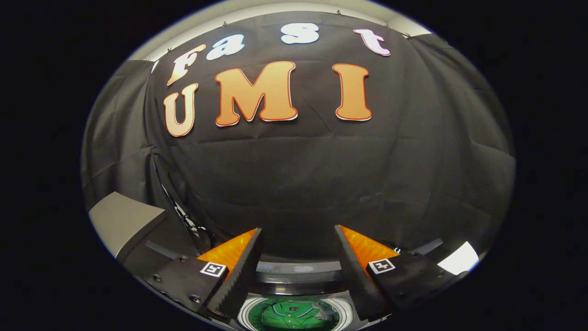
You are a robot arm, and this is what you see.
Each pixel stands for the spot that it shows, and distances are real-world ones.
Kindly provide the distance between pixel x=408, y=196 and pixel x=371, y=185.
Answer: 25.8 centimeters
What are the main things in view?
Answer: Cut-out letters, dark cloth, gripper fingers, a round green thing
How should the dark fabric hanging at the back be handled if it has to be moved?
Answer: Gently, without tugging the letters loose
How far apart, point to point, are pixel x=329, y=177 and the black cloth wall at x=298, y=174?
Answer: 13.2 centimeters
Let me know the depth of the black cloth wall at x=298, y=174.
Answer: 65.3 centimeters
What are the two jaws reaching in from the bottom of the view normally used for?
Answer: They are used to grip and hold objects.
